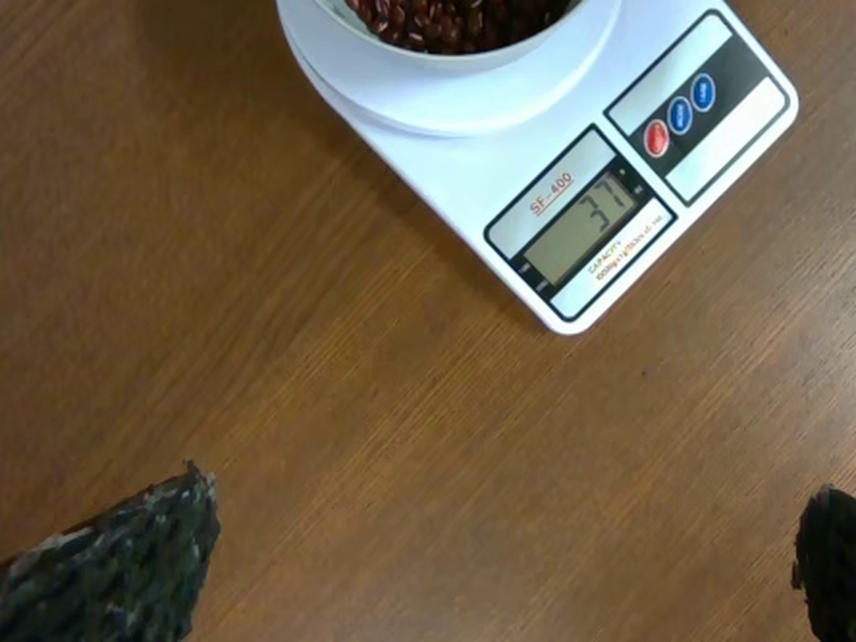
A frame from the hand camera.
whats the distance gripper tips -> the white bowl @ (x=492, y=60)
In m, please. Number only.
0.163
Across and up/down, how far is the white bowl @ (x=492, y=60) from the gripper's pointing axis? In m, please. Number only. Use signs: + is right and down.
(-0.008, -0.051)
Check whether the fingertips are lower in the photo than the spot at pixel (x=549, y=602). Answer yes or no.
No.
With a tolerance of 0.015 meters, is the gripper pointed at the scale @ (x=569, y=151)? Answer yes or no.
No.
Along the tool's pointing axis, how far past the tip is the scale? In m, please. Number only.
0.197
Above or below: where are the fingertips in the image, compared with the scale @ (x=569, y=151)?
Below.
